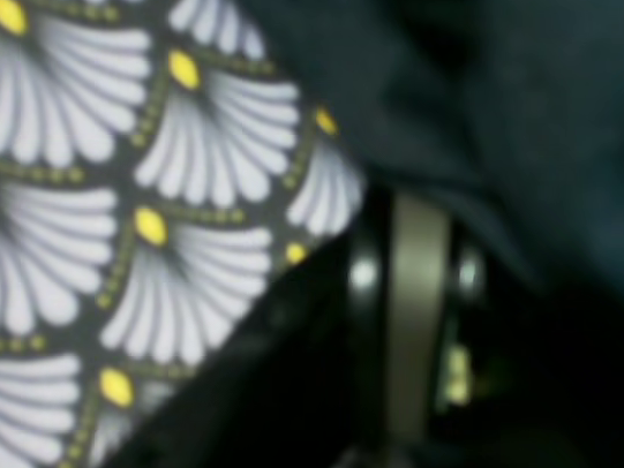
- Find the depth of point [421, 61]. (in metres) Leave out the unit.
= 0.112
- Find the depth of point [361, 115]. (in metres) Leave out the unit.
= 0.112
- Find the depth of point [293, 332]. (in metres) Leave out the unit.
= 0.083
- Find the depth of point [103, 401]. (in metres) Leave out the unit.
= 0.114
